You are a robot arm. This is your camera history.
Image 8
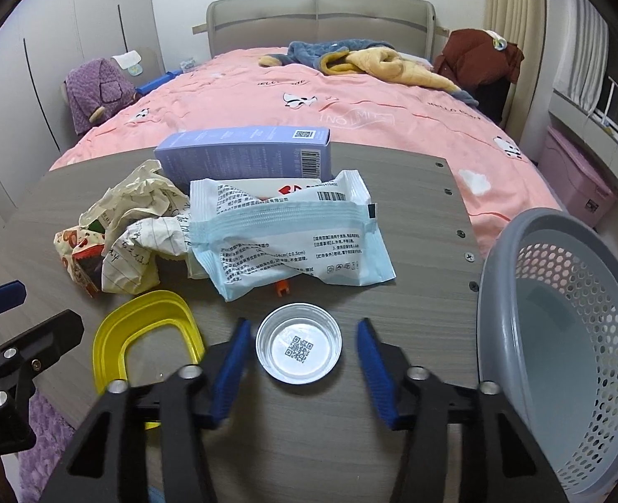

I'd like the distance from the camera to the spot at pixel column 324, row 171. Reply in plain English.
Roughly 18.0 cm.
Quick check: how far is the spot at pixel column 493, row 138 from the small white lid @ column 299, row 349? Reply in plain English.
72.2 cm
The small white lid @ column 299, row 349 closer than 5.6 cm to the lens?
No
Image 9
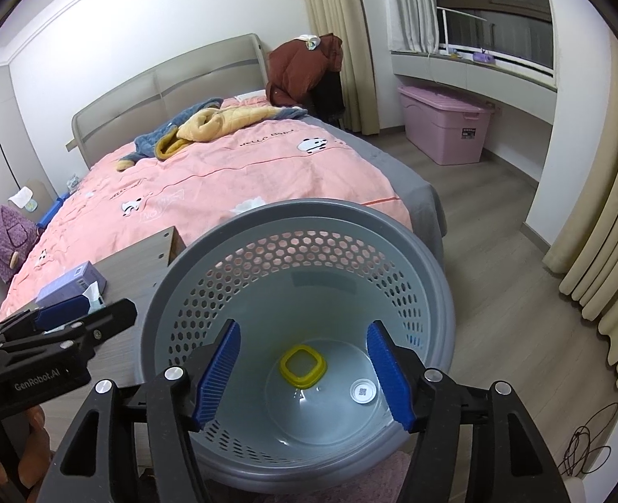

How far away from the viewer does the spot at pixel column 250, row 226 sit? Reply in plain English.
Maybe 27.9 cm.
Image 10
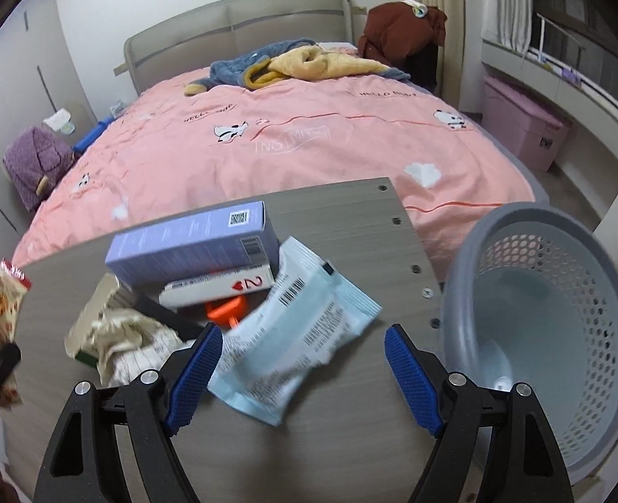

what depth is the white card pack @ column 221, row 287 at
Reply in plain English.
It's roughly 16.7 cm from the lens.
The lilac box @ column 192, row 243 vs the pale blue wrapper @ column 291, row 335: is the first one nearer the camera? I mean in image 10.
No
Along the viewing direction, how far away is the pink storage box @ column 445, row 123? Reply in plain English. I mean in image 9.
128.6 cm or so.
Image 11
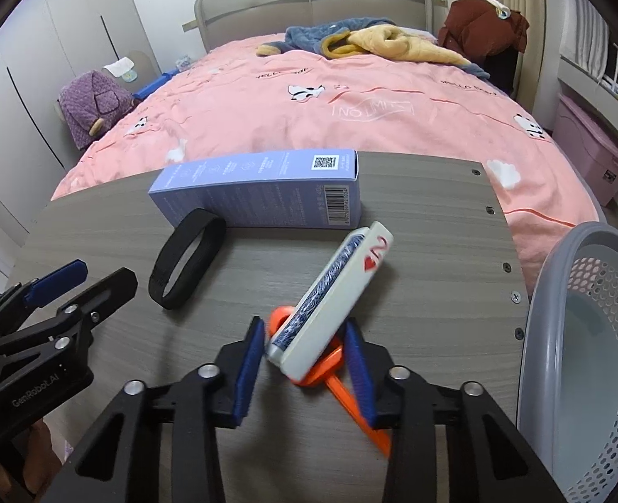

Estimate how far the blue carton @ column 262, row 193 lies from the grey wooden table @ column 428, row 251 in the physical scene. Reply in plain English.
I'd say 11.0 cm.
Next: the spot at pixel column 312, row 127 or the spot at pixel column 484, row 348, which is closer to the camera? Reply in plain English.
That's the spot at pixel column 484, row 348.
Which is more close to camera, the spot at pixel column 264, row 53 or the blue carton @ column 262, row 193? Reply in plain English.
The blue carton @ column 262, row 193 sits closer.
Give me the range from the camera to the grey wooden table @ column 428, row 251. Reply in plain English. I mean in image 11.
It's 15.0 cm away.
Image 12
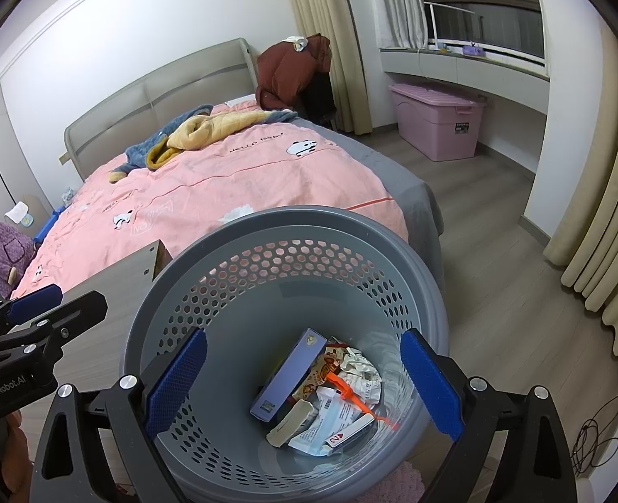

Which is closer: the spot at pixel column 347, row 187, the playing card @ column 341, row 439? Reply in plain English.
The playing card @ column 341, row 439 sits closer.
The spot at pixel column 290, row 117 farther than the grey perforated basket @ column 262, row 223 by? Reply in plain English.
The spot at pixel column 290, row 117 sits 84.0 cm further back.
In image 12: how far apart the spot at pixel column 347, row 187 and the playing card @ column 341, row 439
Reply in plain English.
That's roughly 43.5 cm.
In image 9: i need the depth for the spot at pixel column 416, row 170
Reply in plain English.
Around 151.1 cm.
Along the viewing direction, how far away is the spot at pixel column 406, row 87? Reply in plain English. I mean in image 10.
Somewhere near 74.9 cm.
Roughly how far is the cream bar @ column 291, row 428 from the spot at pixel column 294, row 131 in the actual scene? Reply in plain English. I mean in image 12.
Looks like 85.7 cm.
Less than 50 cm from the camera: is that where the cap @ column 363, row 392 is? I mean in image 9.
Yes
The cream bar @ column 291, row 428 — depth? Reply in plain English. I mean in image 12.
Roughly 29.2 cm from the viewpoint.
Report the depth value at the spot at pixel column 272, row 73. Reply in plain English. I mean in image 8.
Looks like 79.9 cm.
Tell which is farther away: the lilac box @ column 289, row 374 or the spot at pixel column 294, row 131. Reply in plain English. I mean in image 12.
The spot at pixel column 294, row 131 is further.
